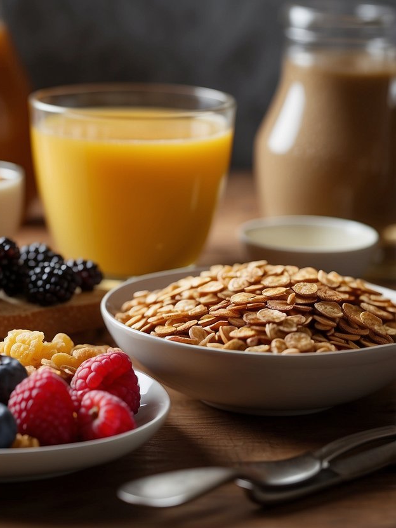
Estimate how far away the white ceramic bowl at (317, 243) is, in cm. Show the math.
Edges: (239, 230), (377, 252)
True span ≈ 7.2 cm
Span in the image = √((377 - 239)² + (252 - 230)²) = 140 px
Focal length ≈ 1500 px
Depth = focal length · true span / span in the image = 1500 · 7.2 / 140 = 77.1 cm
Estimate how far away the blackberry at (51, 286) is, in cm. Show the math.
Edges: (25, 283), (77, 283)
True span ≈ 2.4 cm
Span in the image = 77 - 25 = 52 px
Depth = focal length · true span / span in the image = 1500 · 2.4 / 52 = 69.2 cm
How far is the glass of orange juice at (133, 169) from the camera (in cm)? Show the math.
Edges: (33, 165), (229, 165)
True span ≈ 9.9 cm
Span in the image = 229 - 33 = 196 px
Depth = focal length · true span / span in the image = 1500 · 9.9 / 196 = 75.8 cm
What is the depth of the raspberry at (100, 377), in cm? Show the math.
Edges: (70, 384), (138, 384)
True span ≈ 2.7 cm
Span in the image = 138 - 70 = 68 px
Depth = focal length · true span / span in the image = 1500 · 2.7 / 68 = 59.6 cm
